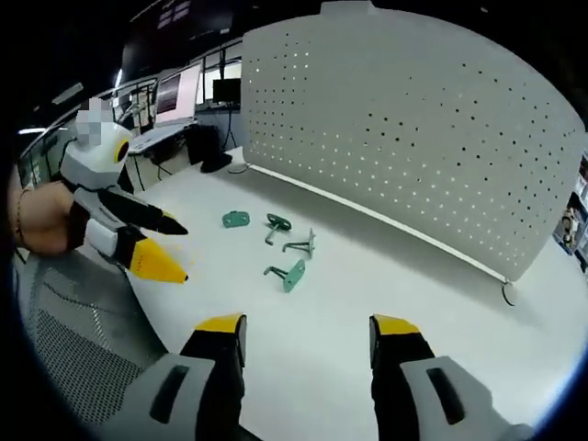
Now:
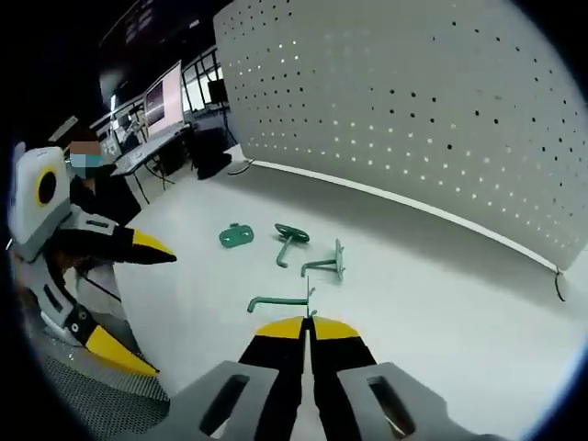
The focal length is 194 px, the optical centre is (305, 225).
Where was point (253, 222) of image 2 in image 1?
[249, 211]
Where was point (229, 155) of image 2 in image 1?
[230, 156]
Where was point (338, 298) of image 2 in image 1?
[308, 268]
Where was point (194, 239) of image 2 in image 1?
[198, 219]
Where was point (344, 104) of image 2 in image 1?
[332, 134]
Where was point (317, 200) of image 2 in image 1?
[300, 203]
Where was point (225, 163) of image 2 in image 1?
[226, 163]
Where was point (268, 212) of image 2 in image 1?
[261, 207]
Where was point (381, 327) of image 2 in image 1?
[337, 291]
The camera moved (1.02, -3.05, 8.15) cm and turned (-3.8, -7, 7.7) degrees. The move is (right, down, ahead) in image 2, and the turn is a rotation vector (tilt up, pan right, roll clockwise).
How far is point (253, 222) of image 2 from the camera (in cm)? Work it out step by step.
In image 1: (249, 211)
Lens distortion: small
With the camera's turn undone = (249, 211) rotated by (3.8, 7, -7.7) degrees = (271, 204)
Shift in x = 271 - 253 = 18 px
Pixels from centre = 271 - 305 = -34 px
Depth = (focal length * move right - pixels from centre * move ahead) / shift = (194 * 1.02 - (-34) * 8.15) / 18 = (197.88 - (-277.1)) / 18 = 474.98 / 18 = 26.4 cm
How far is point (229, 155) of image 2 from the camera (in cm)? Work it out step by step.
In image 1: (230, 156)
Lens distortion: too large to triangulate
Depth by eye ~ 44.4 cm
